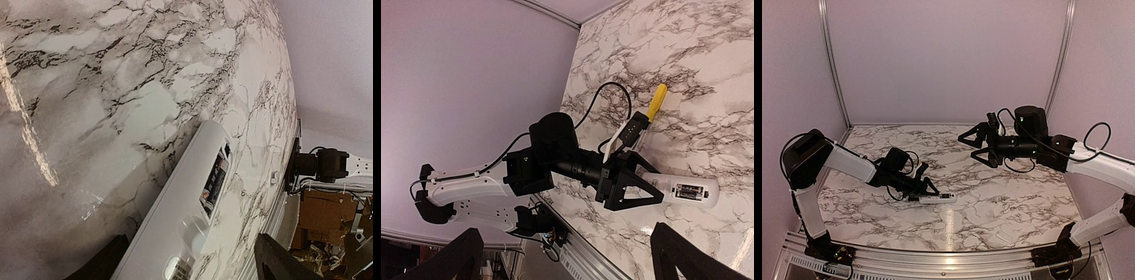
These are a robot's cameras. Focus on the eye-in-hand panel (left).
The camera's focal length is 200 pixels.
The remote control at (181, 215) sits 9cm from the camera.
To line up with the batteries at (214, 182), the gripper must shift right.
For the fingertips to be even with the batteries at (214, 182), the arm must advance 4cm.
